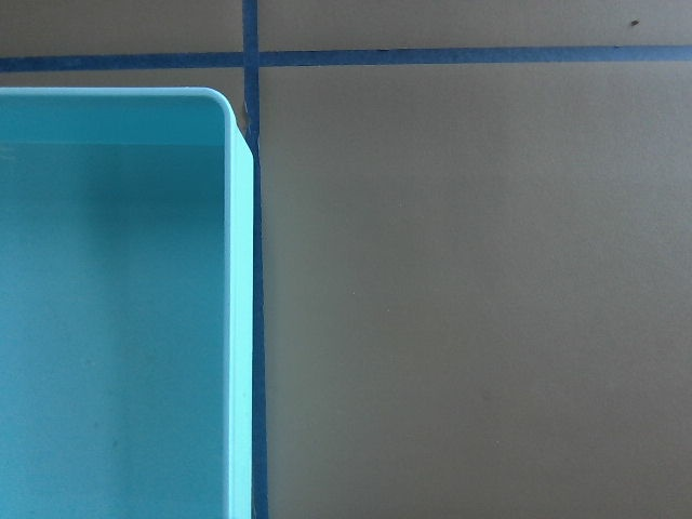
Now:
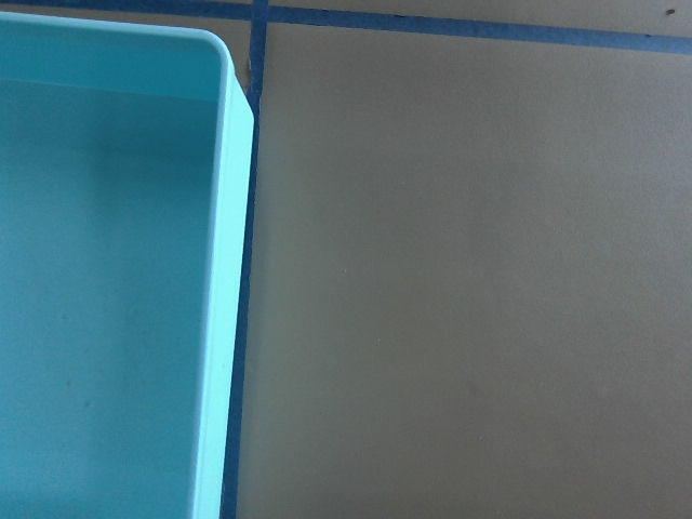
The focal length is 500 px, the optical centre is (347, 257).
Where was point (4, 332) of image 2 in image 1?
[32, 381]
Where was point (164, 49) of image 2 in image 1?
[170, 106]
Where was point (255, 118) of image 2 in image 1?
[255, 157]
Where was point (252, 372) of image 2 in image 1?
[272, 398]
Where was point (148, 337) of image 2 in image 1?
[171, 374]
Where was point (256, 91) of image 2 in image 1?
[254, 132]
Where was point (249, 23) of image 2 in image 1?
[241, 69]
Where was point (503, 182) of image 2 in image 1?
[494, 195]
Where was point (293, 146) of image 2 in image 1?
[293, 180]
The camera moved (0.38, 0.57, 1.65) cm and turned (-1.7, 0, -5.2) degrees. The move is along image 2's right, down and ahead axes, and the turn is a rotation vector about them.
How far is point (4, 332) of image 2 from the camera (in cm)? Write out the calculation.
Match in image 1: (32, 381)
Lens distortion: small
With the camera's turn undone = (32, 381) rotated by (1.7, 0, 5.2) degrees = (25, 337)
Shift in x = 25 − 4 = 21 px
Pixels from centre = 25 − 347 = -322 px
Depth = (focal length × move right − pixels from centre × move ahead) / shift = (500 × 0.38 − (-322) × 1.65) / 21 = (190 − (-531.3)) / 21 = 721.3 / 21 = 34.3 cm
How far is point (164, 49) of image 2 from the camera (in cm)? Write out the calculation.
Match in image 1: (170, 106)
Lens distortion: small
With the camera's turn undone = (170, 106) rotated by (1.7, 0, 5.2) degrees = (183, 74)
Shift in y = 74 − 49 = 25 px
Pixels from centre = 74 − 257 = -183 px
Depth = (focal length × move down − pixels from centre × move ahead) / shift = (500 × 0.57 − (-183) × 1.65) / 25 = (285 − (-301.95)) / 25 = 586.95 / 25 = 23.5 cm
